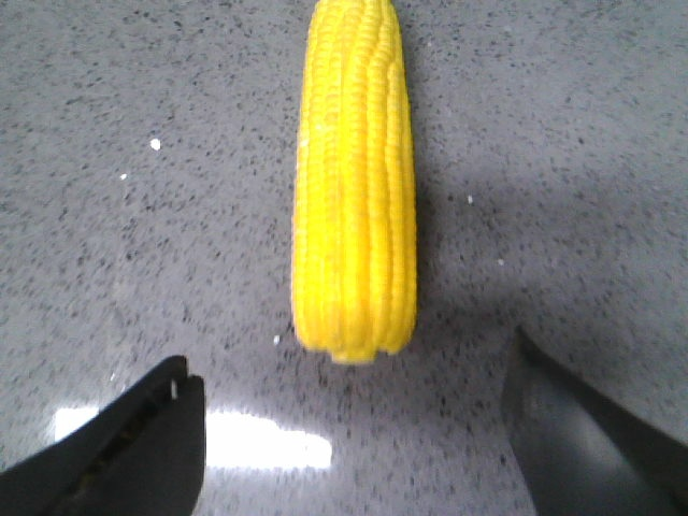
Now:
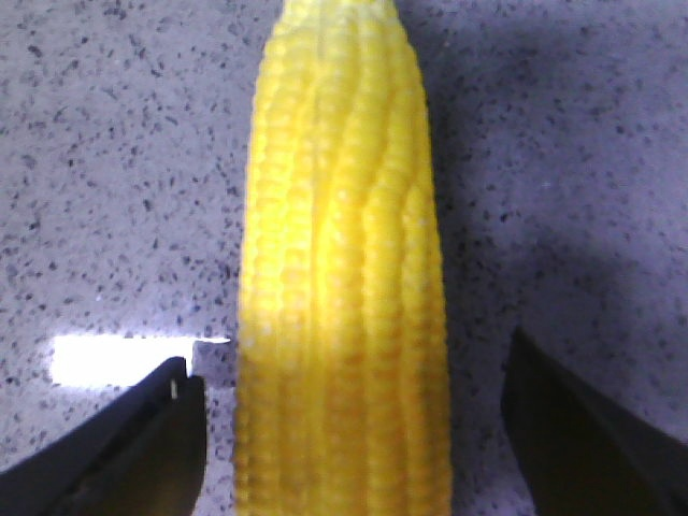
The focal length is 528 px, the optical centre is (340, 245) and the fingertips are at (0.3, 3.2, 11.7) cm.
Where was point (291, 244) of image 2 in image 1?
[331, 83]
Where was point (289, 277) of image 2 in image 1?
[329, 98]
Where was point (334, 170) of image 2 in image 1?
[353, 48]
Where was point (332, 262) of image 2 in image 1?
[351, 90]
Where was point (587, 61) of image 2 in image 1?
[492, 30]
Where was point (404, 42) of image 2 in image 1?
[388, 1]
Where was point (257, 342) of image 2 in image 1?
[311, 137]
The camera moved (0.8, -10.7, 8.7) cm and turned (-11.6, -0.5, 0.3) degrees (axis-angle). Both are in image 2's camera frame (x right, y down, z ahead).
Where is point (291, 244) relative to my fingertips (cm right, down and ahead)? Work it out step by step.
Same point in image 1: (331, 83)
Lens distortion: small
Corrected for the turn = (331, 83) rotated by (11.6, 0.5, -0.3) degrees = (334, -43)
Disparity in y = -43 − 244 = -287 px
Pixels from centre = -43 − 245 = -288 px
Depth = (focal length × move down − pixels from centre × move ahead) / disparity = (528 × (-10.7) − (-288) × 8.7) / (-287) = (-5649.6 − (-2505.6)) / (-287) = -3144 / (-287) = 11.0 cm
Right of the camera = (x − centre x) × depth / focal length = (291 − 340) × 11.0 / 528 = -1.0 cm
Down from the camera = (y − centre y) × depth / focal length = (244 − 245) × 11.0 / 528 = 0.0 cm
From the fingertips = (right, down, depth) − fingertips = (-1.0, 0.0, 11.0) − (0.3, 3.2, 11.7) = (-1.3, -3.2, -0.7) cm
Is that point where the fingertips would close? no
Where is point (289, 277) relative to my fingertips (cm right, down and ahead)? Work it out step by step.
Same point in image 1: (329, 98)
Lens distortion: small
Corrected for the turn = (329, 98) rotated by (11.6, 0.5, -0.3) degrees = (332, -26)
Disparity in y = -26 − 277 = -303 px
Pixels from centre = -26 − 245 = -271 px
Depth = (focal length × move down − pixels from centre × move ahead) / disparity = (528 × (-10.7) − (-271) × 8.7) / (-303) = (-5649.6 − (-2357.7)) / (-303) = -3291.9 / (-303) = 10.9 cm
Right of the camera = (x − centre x) × depth / focal length = (289 − 340) × 10.9 / 528 = -1.1 cm
Down from the camera = (y − centre y) × depth / focal length = (277 − 245) × 10.9 / 528 = 0.7 cm
From the fingertips = (right, down, depth) − fingertips = (-1.1, 0.7, 10.9) − (0.3, 3.2, 11.7) = (-1.4, -2.5, -0.8) cm
Is that point where the fingertips would close? no
